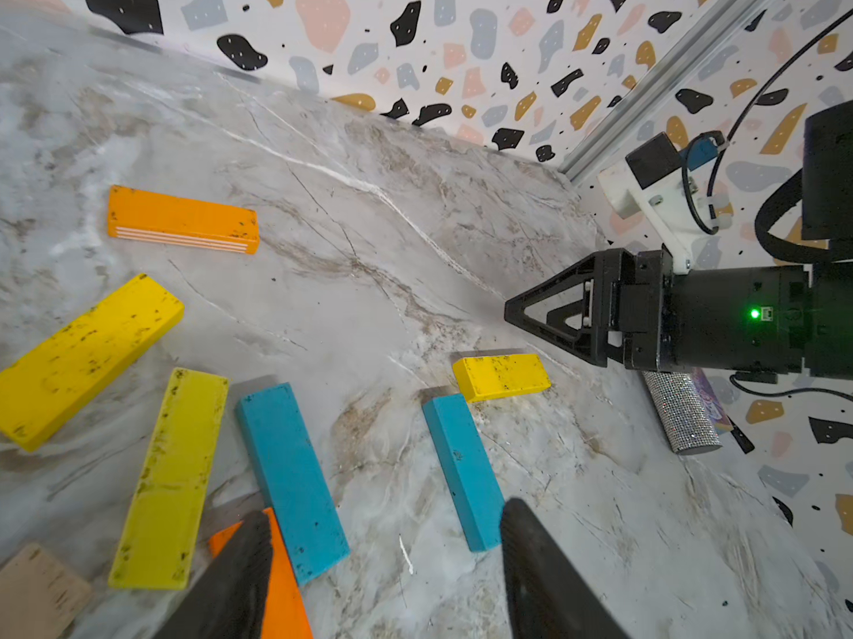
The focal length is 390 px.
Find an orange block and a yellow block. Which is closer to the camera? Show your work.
Orange block: at (154, 217), depth ≈ 23.8 cm
Yellow block: at (38, 392), depth ≈ 16.9 cm
Compare the depths: 16.9 < 23.8
Closer: yellow block
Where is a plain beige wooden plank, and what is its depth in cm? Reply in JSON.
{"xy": [34, 597], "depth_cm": 14.0}
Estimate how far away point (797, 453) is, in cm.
47.1
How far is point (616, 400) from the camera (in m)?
0.387
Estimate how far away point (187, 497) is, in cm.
17.7
